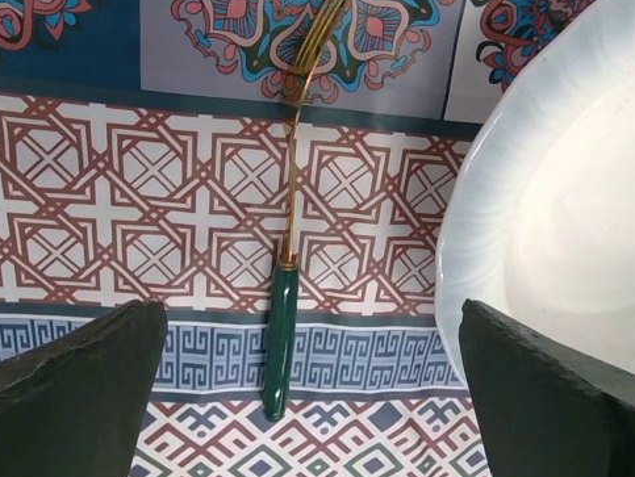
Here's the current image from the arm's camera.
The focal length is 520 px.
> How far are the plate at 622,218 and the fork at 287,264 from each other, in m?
0.153 metres
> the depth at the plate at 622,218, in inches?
9.2 inches
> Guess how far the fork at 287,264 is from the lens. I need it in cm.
21.0 centimetres
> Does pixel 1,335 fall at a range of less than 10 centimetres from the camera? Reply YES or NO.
NO
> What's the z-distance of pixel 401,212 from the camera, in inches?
8.7 inches
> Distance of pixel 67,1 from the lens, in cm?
16.8 centimetres
